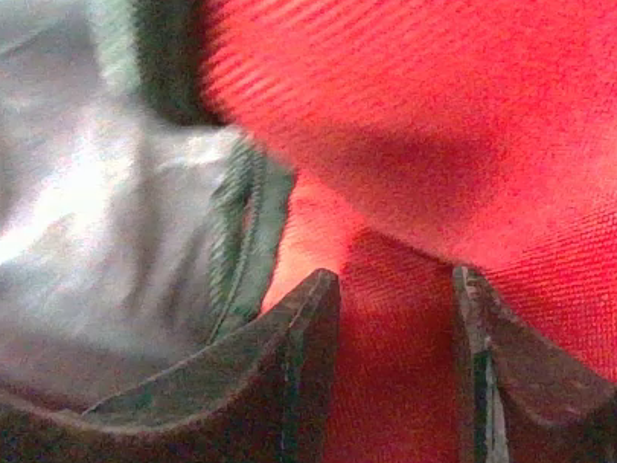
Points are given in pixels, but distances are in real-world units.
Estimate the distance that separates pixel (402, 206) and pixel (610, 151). 43 millimeters
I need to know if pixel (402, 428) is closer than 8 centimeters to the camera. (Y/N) N
